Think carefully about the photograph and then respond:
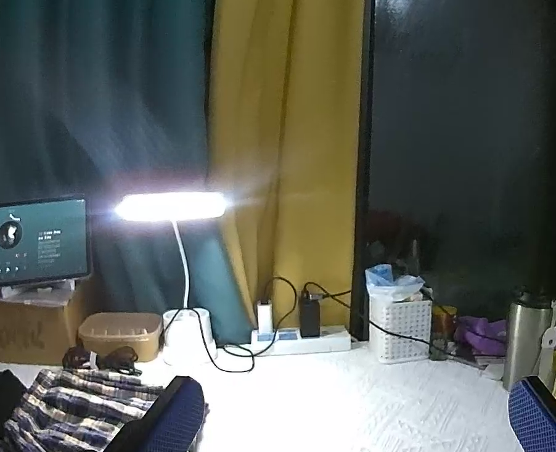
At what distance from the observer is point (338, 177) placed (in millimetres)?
636

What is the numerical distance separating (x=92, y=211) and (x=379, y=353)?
24.03 inches

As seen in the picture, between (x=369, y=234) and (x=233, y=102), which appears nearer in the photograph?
(x=233, y=102)

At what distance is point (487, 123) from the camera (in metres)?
0.669

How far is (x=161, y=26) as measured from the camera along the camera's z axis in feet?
1.968

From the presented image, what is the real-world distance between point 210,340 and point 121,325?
0.176 m

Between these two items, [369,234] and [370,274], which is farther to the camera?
[369,234]

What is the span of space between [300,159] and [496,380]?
0.488 m

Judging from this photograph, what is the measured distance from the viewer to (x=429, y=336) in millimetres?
589

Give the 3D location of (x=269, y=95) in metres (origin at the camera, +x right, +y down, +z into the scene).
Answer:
(-0.022, -0.227, 0.638)

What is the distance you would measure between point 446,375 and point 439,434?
0.156 metres

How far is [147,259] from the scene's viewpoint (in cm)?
69.9

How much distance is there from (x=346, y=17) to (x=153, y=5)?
362mm

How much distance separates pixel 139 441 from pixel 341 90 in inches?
23.82

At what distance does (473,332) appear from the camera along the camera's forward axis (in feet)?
1.883

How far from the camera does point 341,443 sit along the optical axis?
0.408 metres

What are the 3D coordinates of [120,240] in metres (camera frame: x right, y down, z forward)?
(-0.307, 0.021, 0.693)

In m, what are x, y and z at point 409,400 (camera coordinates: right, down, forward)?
(0.183, 0.250, 0.481)

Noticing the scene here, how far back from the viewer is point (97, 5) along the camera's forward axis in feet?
2.024

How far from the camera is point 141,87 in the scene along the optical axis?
0.645 meters
